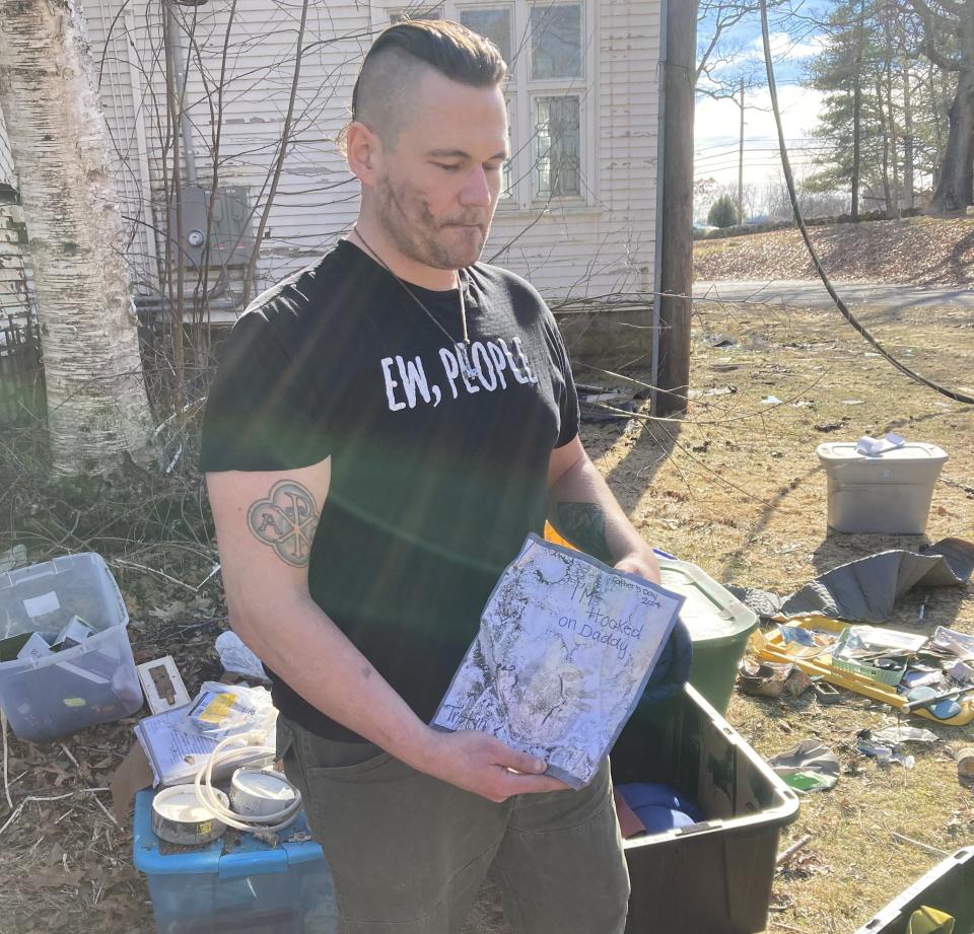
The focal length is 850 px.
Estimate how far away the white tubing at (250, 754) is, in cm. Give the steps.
Edges: (206, 760), (295, 819)
Actual size ≈ 29.1 cm
Apparent size = √((295 − 206)² + (819 − 760)²) = 107 px
Distance from the camera = focal length × actual size / apparent size = 850 × 29.1 / 107 = 231.2 cm
